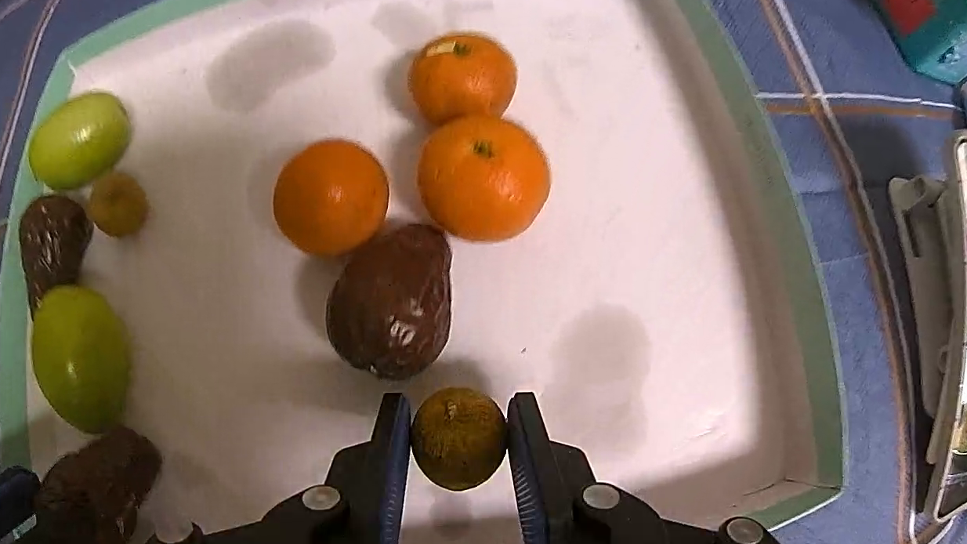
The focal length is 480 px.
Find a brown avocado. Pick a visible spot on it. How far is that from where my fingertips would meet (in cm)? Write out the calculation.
Where the fingertips would meet: at (457, 415), depth ~ 12.9 cm
Brown avocado: at (392, 314), depth ~ 12.0 cm
Ahead = object depth - fingertip depth = 12.0 - 12.9 = -0.9 cm
Right of the fingertips ~ -1.7 cm
Down from the fingertips ~ -2.9 cm
Total distance = sqrt(ahead**2 + right**2 + down**2) = sqrt((-0.9)**2 + (-1.7)**2 + (-2.9)**2) = 3.5 cm
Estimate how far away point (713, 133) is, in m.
0.155
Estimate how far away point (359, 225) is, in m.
0.132
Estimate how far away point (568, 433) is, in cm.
13.7
